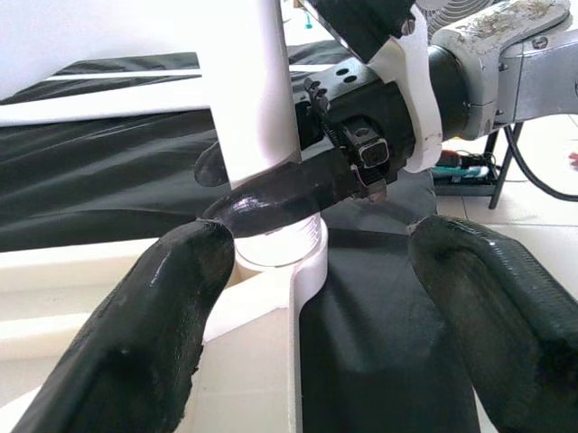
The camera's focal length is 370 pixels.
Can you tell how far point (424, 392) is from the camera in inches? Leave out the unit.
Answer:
7.6
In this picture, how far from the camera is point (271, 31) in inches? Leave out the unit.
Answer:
5.6
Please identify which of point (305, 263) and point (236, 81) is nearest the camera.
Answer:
point (236, 81)
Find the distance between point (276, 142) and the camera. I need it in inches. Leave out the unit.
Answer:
6.4
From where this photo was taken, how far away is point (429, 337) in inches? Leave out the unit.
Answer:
8.6
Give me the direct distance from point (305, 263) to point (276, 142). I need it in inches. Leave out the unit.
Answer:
3.2
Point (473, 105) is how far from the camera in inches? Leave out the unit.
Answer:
6.9
